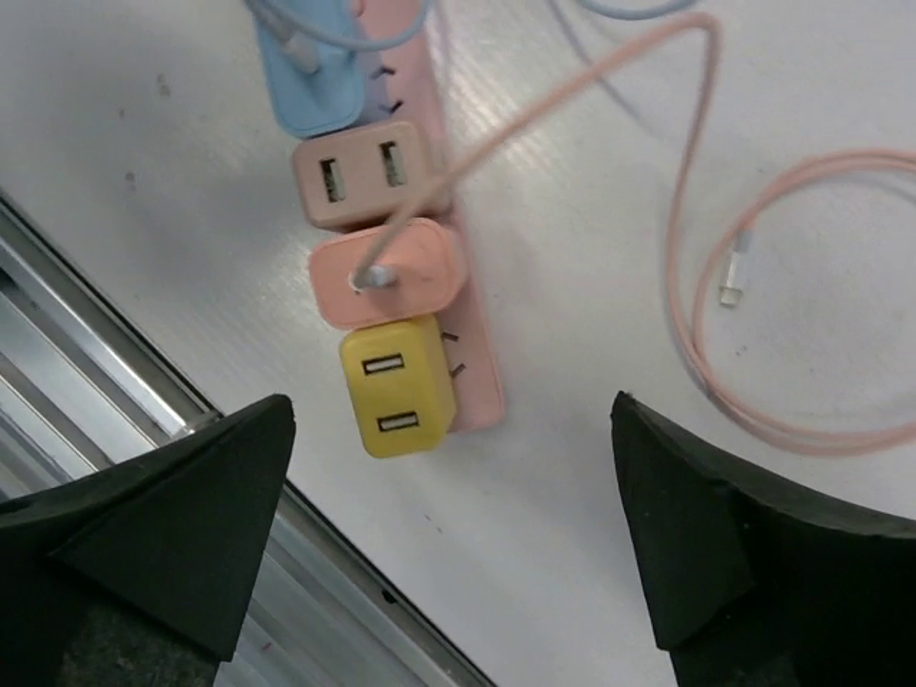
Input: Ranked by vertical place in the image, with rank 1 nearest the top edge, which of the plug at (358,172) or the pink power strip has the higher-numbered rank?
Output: the pink power strip
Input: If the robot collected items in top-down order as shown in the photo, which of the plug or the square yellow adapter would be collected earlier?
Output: the plug
